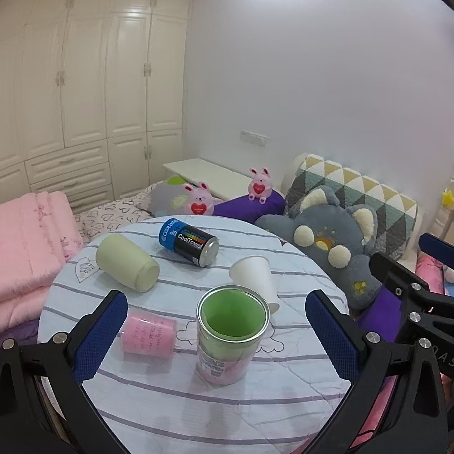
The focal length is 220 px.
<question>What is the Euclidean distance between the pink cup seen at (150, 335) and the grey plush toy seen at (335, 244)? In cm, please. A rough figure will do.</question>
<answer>Estimated: 77 cm.</answer>
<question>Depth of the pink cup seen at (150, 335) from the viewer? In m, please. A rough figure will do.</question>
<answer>Approximately 0.23 m.</answer>
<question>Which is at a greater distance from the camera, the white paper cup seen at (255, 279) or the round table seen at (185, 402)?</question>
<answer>The white paper cup lies farther out.</answer>
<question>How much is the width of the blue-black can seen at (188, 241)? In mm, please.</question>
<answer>The blue-black can seen at (188, 241): about 61 mm.</answer>
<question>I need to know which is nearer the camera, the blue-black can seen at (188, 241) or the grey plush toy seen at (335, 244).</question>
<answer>Looks like the blue-black can.</answer>
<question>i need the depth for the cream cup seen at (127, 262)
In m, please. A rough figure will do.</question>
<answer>0.33 m from the camera.</answer>
